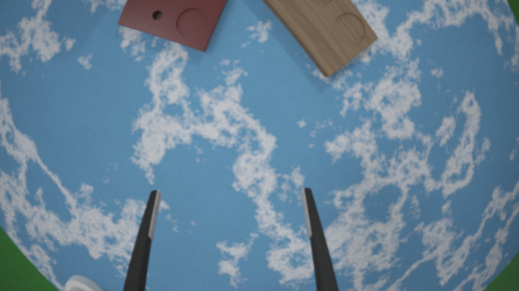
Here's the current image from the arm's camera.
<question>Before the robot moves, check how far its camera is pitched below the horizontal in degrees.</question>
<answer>76</answer>
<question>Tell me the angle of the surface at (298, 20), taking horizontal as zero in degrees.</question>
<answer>0</answer>
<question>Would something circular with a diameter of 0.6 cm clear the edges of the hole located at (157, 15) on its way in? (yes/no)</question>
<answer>Yes</answer>
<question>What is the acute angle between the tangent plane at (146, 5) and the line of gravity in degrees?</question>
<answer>90</answer>
